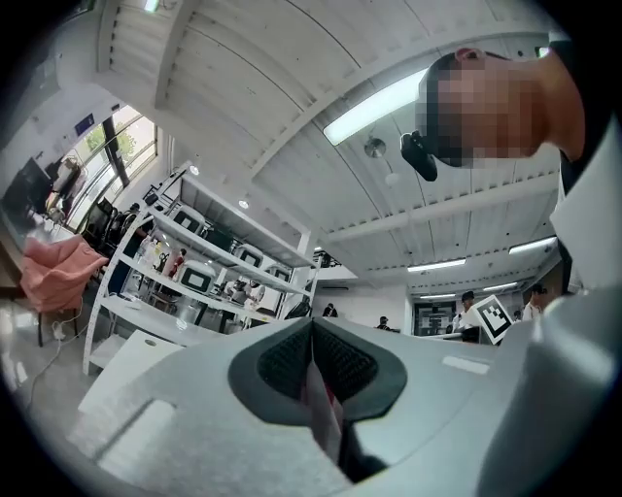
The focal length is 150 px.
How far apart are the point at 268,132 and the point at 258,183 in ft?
2.718

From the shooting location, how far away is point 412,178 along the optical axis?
63.06 inches

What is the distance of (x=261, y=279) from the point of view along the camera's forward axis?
1.722m

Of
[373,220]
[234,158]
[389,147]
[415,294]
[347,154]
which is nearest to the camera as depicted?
[389,147]

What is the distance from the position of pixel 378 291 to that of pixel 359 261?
1.745m

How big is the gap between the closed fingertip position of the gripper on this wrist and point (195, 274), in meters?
1.395

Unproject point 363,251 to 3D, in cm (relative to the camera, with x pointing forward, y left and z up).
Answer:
(346.5, -132.4, -17.6)

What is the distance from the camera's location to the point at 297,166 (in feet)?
6.386

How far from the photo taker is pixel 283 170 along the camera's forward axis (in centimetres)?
205.8

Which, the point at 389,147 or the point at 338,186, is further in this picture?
the point at 338,186

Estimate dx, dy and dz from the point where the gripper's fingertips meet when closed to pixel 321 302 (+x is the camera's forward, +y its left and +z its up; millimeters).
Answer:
(5783, -466, -2371)

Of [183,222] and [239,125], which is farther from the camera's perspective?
[239,125]

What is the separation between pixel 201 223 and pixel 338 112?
180.7cm

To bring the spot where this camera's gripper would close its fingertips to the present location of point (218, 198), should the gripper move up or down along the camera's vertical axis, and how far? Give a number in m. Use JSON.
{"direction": "up", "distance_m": 0.500}

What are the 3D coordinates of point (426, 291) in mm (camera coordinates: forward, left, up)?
(4606, -4442, -1803)

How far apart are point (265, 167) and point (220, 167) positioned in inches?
27.55

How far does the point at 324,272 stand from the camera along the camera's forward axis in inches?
217.26

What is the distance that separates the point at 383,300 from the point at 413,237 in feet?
9.403

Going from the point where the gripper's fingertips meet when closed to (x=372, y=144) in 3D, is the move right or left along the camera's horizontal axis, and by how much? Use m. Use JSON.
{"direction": "right", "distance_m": 0.563}

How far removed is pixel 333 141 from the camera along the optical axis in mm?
1214

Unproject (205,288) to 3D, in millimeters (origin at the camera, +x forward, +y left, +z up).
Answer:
(1103, 916, -389)

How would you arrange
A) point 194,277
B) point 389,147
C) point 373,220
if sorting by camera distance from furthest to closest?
point 373,220 → point 389,147 → point 194,277

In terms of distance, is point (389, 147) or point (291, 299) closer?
point (389, 147)

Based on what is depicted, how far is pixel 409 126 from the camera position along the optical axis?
3.619 feet

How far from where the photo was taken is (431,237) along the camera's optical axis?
237.0 centimetres

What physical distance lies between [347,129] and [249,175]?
1.550 m

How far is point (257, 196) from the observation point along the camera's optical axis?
2289 mm
